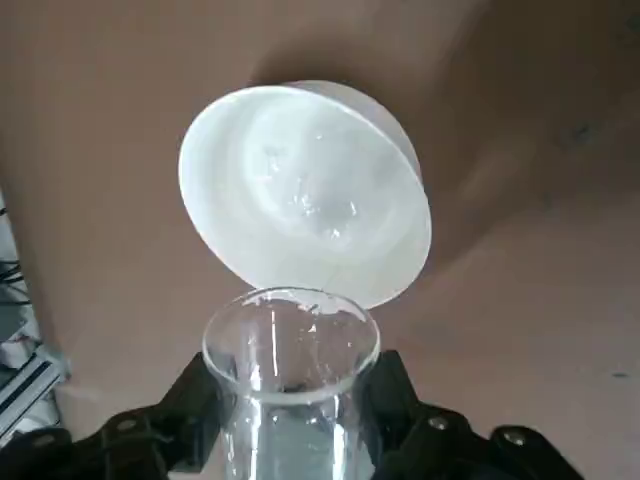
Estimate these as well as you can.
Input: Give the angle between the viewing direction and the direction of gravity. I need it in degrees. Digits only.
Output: 44
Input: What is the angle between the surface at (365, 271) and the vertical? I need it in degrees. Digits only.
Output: 28
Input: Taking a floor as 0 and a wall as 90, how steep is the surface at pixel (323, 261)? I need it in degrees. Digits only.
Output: 56
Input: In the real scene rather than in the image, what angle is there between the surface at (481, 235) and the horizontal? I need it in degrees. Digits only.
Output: 0
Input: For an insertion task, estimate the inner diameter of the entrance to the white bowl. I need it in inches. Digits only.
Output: 4
